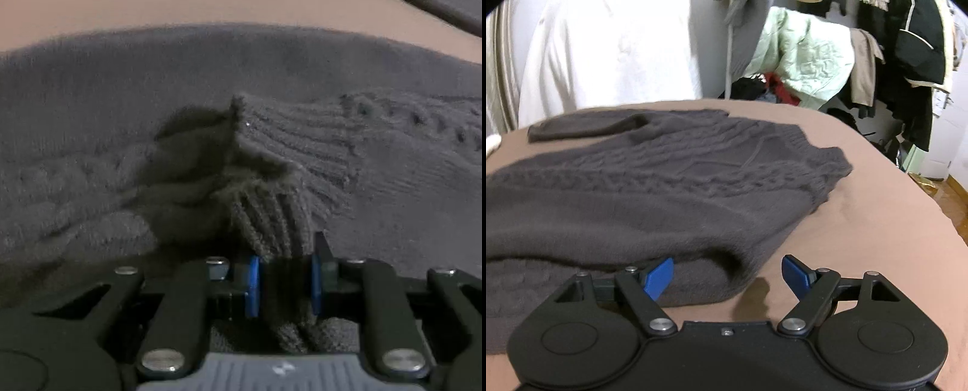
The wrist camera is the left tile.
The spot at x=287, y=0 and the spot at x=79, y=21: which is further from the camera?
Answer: The spot at x=287, y=0 is the farther one.
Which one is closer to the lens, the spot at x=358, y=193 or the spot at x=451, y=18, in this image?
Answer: The spot at x=358, y=193 is in front.
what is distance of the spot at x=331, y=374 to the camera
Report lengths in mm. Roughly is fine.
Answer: Estimated at 62 mm.
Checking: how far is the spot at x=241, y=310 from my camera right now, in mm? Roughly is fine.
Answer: About 104 mm.
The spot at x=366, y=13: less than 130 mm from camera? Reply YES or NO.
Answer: NO
